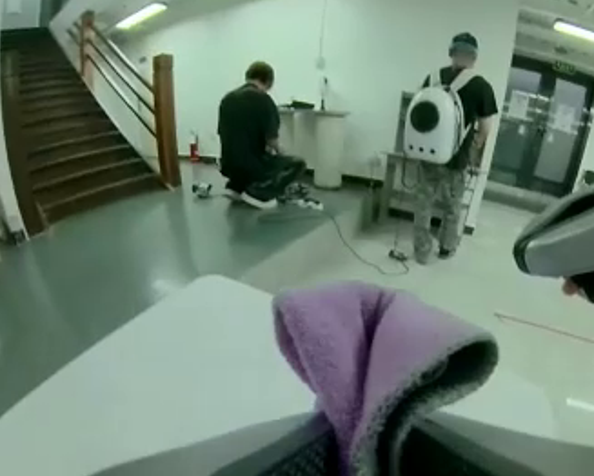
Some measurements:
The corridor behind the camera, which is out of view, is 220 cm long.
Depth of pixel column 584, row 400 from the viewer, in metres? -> 0.68m.
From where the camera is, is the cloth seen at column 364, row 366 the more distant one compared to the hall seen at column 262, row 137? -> No.
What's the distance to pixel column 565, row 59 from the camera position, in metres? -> 2.32m.
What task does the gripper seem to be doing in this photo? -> Picking up or moving a cloth
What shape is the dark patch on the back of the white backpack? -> Round
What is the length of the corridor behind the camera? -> 220 cm
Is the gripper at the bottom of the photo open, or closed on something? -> Closed on something
